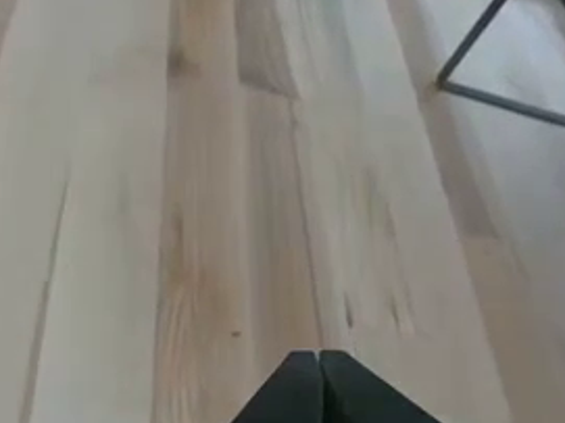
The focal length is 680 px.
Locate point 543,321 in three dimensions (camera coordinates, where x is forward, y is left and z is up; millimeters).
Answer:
(374, -143, -61)

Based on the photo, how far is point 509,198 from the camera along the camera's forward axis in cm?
44.1

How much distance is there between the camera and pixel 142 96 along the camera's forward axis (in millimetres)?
368

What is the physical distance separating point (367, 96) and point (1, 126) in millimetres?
236

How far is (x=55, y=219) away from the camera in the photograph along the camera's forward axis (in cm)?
29.3

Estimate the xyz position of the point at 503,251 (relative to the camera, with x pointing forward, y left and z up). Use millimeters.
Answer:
(403, -129, -24)

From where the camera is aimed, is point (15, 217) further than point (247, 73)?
No

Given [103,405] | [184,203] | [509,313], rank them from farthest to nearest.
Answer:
[509,313], [184,203], [103,405]

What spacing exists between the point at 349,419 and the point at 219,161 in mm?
286

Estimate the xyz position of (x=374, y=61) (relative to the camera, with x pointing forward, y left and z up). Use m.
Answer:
(0.487, -0.064, 0.105)

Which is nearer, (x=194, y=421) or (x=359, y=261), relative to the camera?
(x=194, y=421)

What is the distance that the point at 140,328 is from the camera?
274mm

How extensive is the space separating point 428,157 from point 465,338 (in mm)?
134

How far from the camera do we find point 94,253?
28.9 centimetres

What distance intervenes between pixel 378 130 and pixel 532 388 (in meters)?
0.181

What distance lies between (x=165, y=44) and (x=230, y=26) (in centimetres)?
5.7

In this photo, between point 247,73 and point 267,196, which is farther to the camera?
point 247,73

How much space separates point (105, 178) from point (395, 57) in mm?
265

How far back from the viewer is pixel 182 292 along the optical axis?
29.4cm

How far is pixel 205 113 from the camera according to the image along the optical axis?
1.245ft

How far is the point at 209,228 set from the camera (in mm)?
325

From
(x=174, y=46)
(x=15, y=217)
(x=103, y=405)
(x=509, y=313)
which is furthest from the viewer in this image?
(x=174, y=46)

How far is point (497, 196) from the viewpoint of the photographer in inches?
17.22
